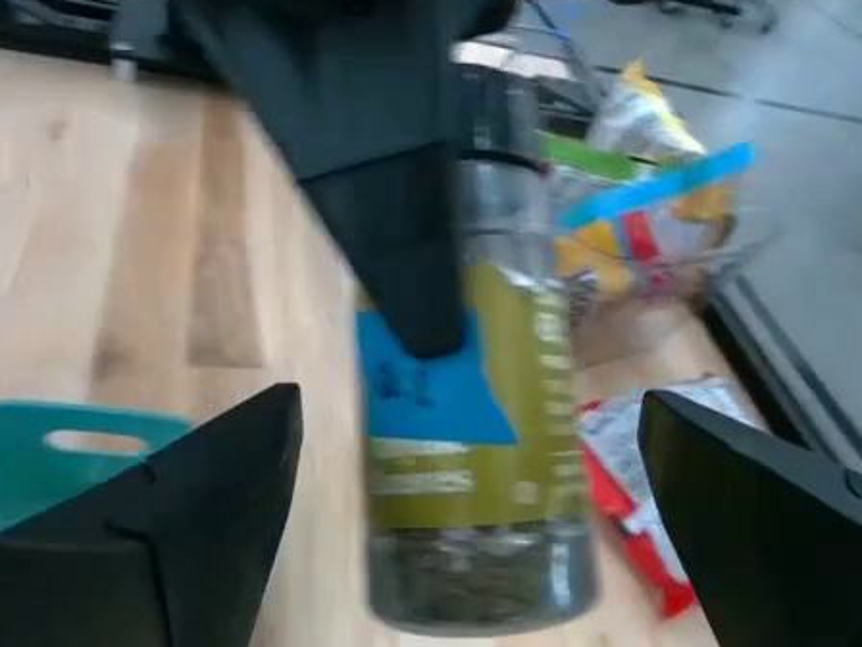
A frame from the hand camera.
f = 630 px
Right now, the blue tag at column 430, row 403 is 0.3 inches from the gripper tips.
